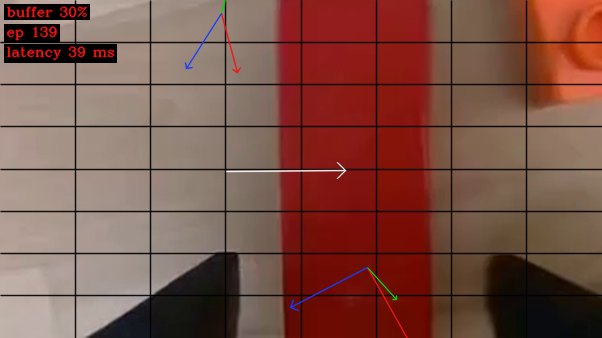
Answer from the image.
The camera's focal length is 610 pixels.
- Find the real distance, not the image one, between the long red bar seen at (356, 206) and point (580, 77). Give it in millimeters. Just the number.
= 37
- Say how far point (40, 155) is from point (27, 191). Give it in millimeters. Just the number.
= 8
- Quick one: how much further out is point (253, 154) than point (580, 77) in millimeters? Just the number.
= 33
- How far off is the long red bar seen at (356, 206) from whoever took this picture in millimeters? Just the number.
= 90
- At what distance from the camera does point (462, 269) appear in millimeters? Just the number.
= 110
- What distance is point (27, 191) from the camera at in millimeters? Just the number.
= 130
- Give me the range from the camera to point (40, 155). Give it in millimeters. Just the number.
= 129
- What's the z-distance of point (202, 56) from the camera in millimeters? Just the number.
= 119
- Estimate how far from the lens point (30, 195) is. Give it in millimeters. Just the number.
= 130
